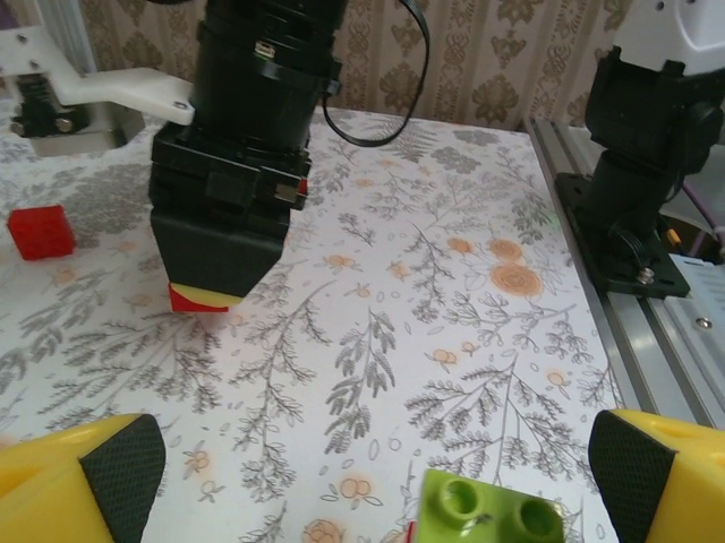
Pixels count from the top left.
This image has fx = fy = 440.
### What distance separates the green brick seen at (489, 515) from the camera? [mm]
94mm

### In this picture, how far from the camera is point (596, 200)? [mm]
387mm

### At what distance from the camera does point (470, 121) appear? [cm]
68.1cm

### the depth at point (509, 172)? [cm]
50.0cm

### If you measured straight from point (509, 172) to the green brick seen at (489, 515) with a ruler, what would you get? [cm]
45.9cm

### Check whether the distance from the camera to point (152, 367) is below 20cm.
no

